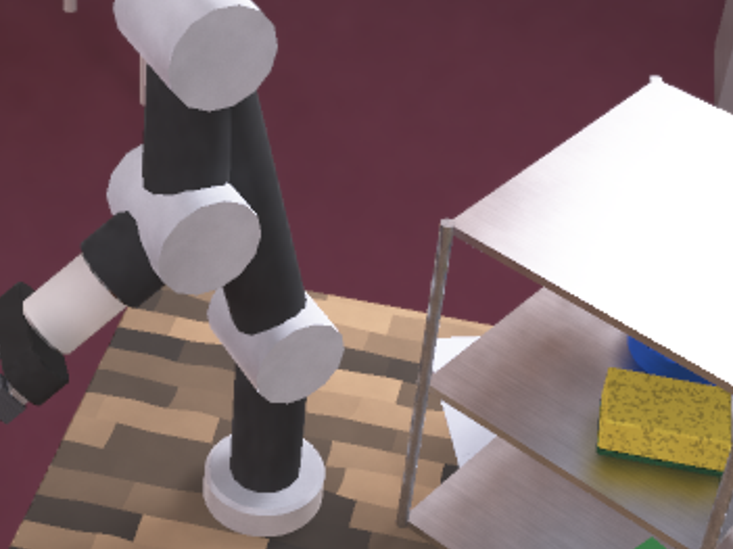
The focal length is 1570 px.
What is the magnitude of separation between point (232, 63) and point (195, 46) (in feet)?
0.113

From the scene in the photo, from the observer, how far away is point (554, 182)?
1.250 metres

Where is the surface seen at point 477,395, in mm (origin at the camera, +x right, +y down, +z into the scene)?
(91, 99, 1293)

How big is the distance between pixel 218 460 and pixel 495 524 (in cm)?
25.3

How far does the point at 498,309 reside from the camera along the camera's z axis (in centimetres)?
263.6

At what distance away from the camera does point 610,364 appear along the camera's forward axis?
1.337 metres

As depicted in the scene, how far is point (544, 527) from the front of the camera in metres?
1.410

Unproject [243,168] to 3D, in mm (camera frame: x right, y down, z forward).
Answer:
(-88, -77, 1129)

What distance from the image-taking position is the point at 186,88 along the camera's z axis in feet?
3.416

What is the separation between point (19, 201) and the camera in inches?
108.19

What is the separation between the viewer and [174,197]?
43.23 inches

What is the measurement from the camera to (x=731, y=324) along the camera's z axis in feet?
3.716

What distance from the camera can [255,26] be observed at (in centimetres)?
104.0

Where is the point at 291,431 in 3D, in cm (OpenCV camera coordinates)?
(-6.3, 13.2, 134.1)
